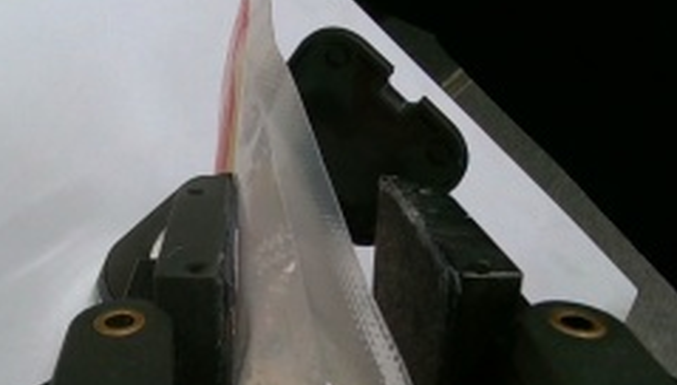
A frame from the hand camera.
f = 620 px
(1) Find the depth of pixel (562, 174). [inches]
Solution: Maybe 56.9 in.
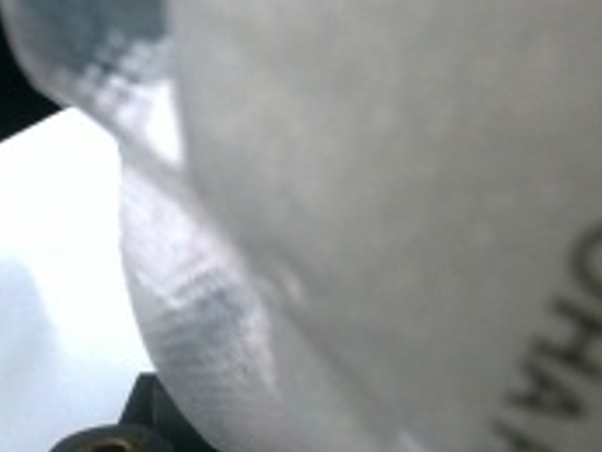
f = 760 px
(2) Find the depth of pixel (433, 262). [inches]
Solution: Maybe 2.0 in.
